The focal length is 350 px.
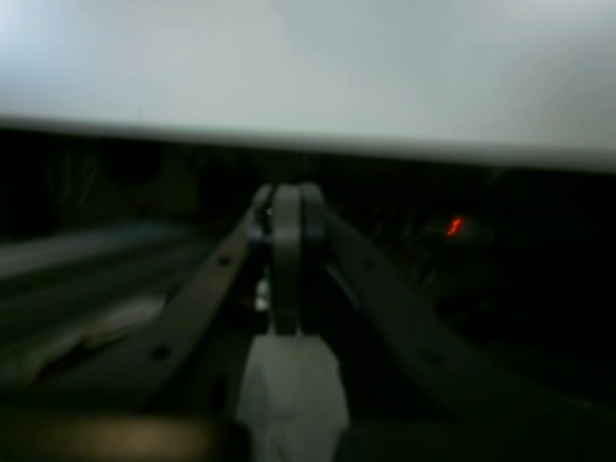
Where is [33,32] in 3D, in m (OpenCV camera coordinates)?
(-0.187, -0.135, 0.230)

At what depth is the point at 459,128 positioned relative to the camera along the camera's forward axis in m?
0.181

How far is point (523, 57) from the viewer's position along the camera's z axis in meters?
0.171

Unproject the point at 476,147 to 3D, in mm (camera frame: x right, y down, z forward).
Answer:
(84, -42, 180)

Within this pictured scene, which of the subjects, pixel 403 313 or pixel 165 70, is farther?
pixel 165 70

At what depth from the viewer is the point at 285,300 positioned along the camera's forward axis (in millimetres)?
97

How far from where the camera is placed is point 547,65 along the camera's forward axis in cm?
16.9

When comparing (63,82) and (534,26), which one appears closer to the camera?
(534,26)

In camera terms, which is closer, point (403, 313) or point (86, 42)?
point (403, 313)

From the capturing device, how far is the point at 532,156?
17.5 centimetres

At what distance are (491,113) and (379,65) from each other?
6.1 cm

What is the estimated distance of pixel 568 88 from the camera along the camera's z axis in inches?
6.55

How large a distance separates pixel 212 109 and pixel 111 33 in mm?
86

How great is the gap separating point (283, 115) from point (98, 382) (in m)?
0.176

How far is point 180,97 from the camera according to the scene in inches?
8.44

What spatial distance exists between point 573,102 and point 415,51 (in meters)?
0.077

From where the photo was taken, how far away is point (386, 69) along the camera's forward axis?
0.606 feet
